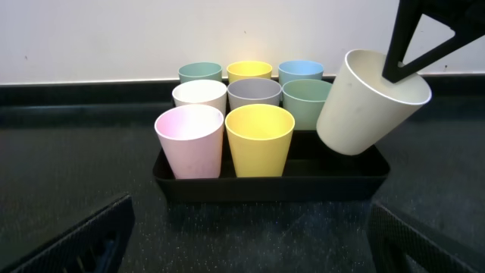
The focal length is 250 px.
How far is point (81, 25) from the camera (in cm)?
51.4
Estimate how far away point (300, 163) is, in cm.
35.9
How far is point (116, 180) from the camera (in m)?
0.347
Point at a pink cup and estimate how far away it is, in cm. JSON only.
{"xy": [191, 120], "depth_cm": 32.9}
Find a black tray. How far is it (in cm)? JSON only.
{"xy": [354, 181], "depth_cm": 28.0}
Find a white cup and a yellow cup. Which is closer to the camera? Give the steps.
White cup: pixel (371, 103), depth ≈ 20.1 cm
Yellow cup: pixel (260, 123), depth ≈ 33.5 cm
Depths: 20.1 < 33.5
Closer to the camera: white cup
